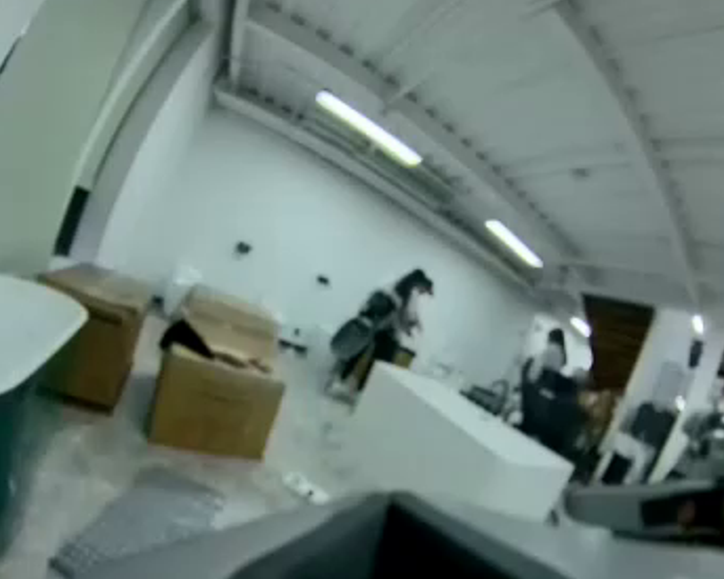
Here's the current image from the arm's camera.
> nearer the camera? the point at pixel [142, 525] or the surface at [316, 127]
the point at pixel [142, 525]
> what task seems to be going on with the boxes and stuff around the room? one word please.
unpacking
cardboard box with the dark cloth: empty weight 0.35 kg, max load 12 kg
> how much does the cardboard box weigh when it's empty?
0.35 kg
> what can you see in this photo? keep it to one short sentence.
there are cardboard boxes, a big white block-like piece, some people, ceiling lights and a white wall.
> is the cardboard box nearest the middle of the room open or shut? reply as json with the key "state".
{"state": "open"}
